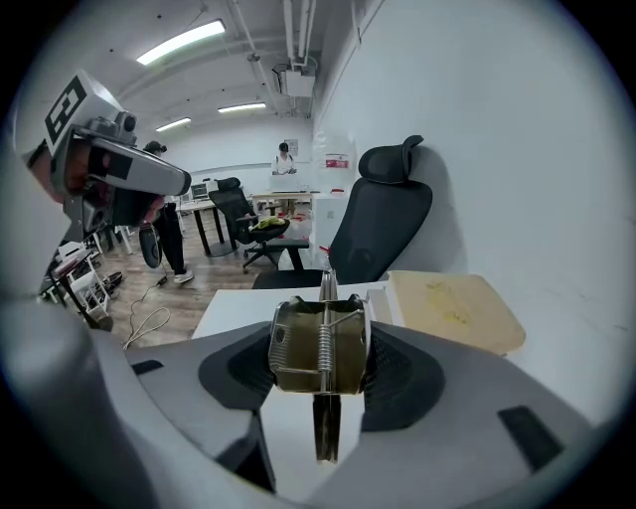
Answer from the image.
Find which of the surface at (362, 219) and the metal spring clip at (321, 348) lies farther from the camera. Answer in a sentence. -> The surface at (362, 219) sits farther back.
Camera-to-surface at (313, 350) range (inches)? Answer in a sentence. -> Its depth is about 3.2 inches.
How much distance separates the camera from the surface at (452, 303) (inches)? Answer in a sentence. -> The surface at (452, 303) sits about 7.3 inches away.
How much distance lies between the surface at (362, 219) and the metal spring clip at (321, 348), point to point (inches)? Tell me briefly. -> About 24.7 inches.
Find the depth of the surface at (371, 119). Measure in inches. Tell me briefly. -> Approximately 27.9 inches.
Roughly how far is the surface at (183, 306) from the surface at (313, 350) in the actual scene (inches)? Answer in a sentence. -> My estimate is 71.4 inches.
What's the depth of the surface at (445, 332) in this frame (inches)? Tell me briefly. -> Approximately 5.8 inches.
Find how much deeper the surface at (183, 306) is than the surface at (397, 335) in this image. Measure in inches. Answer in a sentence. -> Depth difference is 43.3 inches.
